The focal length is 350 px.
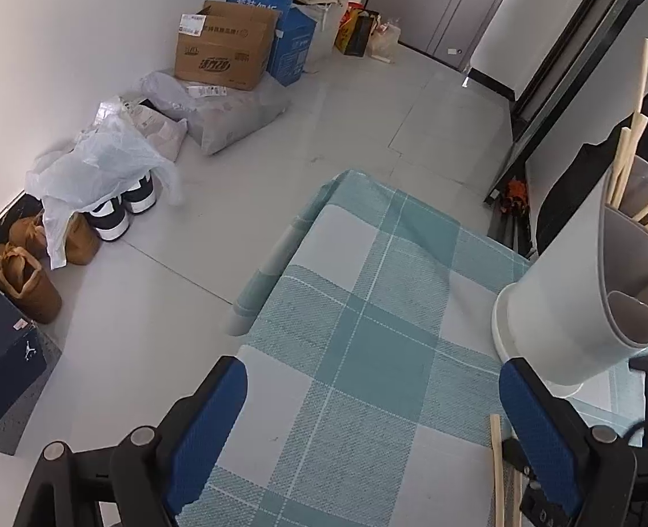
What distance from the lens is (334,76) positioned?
140.9 cm

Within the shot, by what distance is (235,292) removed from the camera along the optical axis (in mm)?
706

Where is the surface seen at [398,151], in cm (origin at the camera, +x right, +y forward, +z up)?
(25.2, 116.7, 39.3)

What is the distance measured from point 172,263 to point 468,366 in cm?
63.8

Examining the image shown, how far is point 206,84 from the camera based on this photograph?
901mm

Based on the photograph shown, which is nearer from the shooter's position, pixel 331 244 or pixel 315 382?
pixel 315 382

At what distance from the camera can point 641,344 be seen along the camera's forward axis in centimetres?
15.4

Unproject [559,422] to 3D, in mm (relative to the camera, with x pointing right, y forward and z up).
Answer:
(57, 66, -40)

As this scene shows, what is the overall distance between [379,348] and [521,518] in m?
0.165

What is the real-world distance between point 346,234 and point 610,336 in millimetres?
210

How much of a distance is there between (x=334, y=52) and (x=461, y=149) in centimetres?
86.0

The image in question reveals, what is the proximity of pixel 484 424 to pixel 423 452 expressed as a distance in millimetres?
55

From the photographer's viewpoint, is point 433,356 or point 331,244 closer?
point 433,356

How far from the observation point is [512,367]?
9.3 cm

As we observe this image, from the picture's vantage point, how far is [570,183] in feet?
1.802

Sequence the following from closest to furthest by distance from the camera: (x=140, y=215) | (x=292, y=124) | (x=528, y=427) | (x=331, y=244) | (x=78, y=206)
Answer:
1. (x=528, y=427)
2. (x=331, y=244)
3. (x=78, y=206)
4. (x=140, y=215)
5. (x=292, y=124)

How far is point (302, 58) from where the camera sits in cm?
118.5

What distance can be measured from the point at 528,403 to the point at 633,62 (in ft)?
3.917

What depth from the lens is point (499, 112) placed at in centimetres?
177.2

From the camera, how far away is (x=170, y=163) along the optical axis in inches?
27.81

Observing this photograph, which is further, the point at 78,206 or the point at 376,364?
the point at 78,206

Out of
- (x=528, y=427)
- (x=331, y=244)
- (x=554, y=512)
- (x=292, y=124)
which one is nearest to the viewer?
(x=528, y=427)

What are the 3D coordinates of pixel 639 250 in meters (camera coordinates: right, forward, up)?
(0.221, 0.175, 0.011)
